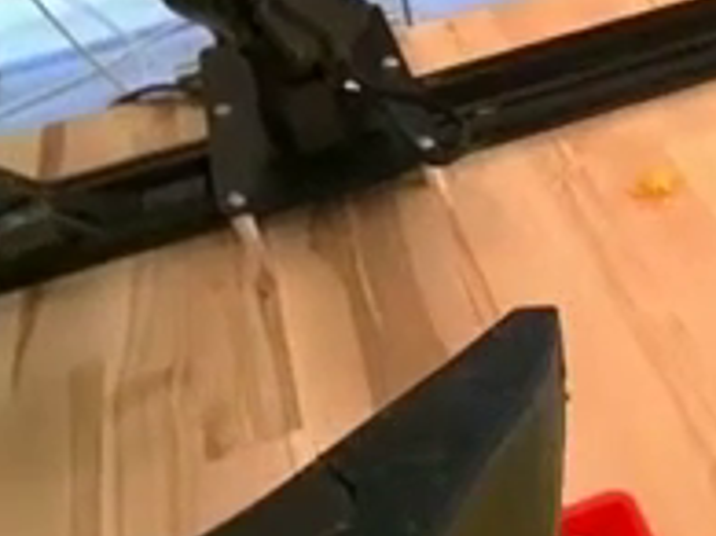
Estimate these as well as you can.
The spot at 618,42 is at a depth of 74.1 cm.
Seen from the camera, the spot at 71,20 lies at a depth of 310.3 cm.
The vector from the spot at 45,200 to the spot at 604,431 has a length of 34.5 cm.
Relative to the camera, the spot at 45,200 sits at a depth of 69.8 cm.
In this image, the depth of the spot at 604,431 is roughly 50.7 cm.
